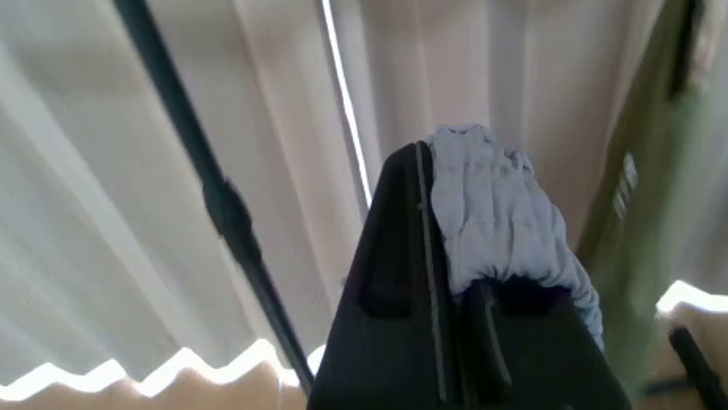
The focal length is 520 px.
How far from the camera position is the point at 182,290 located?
0.91 m

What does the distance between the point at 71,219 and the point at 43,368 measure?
0.47 metres

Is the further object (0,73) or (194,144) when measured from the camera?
(0,73)

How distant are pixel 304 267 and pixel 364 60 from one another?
43.4 cm

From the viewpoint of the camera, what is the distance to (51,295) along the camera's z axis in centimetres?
88.9

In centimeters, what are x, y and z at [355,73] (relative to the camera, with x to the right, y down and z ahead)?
(-0.8, -15.6, 59.8)

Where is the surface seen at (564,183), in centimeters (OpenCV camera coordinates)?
(31.5, -3.3, 76.8)

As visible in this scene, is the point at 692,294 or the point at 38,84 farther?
the point at 692,294

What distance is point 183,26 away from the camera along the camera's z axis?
0.56 meters

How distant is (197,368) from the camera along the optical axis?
1063mm

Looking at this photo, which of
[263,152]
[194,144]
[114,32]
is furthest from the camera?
[263,152]

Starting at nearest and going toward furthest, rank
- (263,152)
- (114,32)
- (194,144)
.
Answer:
(194,144) → (114,32) → (263,152)

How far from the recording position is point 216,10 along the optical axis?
0.55 metres

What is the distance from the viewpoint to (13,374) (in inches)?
42.39

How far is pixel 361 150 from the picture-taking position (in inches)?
26.97

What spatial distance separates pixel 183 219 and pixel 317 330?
15.75 inches

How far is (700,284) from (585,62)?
685mm

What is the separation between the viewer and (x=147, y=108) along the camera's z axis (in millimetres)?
630

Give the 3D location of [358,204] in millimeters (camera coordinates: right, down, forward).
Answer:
(-5, -1, 759)

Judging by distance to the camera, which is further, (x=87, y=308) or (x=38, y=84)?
(x=87, y=308)

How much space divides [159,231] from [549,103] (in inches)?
23.71

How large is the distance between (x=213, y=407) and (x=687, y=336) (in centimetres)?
95.2

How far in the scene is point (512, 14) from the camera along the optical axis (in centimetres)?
56.0
